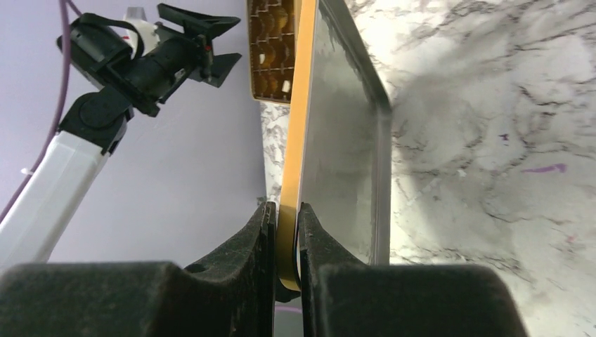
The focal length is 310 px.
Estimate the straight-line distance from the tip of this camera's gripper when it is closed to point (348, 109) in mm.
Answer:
92

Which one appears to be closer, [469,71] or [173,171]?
[469,71]

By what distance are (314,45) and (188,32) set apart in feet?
1.22

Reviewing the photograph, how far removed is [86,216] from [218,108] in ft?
1.14

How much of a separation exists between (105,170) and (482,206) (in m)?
0.65

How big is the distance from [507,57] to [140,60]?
421 mm

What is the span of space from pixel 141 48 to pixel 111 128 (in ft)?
0.47

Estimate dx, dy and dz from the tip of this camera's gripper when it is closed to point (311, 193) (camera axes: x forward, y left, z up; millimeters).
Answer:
(0, -11, 8)

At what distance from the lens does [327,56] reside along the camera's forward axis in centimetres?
17.6

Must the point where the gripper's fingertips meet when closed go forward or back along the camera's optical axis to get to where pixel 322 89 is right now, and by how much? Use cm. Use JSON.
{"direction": "forward", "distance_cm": 2.1}

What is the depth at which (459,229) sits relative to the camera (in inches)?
10.57

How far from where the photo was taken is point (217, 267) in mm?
73

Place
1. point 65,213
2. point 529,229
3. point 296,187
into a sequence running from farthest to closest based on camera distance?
point 65,213, point 529,229, point 296,187

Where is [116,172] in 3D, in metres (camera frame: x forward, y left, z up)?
(0.617, 0.373, -0.004)

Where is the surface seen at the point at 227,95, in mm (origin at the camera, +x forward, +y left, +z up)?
(687, 163, 168)

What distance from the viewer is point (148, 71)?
0.41 meters

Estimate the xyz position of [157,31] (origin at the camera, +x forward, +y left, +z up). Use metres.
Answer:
(0.451, 0.212, 0.208)

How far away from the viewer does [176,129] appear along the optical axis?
0.65 m

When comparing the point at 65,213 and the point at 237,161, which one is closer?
the point at 65,213

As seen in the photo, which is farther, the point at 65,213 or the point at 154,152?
the point at 154,152

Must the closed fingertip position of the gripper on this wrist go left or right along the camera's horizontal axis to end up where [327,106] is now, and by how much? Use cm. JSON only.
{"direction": "right", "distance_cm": 2.1}

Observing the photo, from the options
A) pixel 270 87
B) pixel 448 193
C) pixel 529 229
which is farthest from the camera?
pixel 270 87

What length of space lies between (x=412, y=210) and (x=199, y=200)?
524 mm

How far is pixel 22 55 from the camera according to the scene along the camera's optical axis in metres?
0.52

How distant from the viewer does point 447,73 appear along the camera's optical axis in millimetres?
257

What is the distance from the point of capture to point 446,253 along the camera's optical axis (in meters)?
0.28

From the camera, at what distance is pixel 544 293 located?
215 millimetres
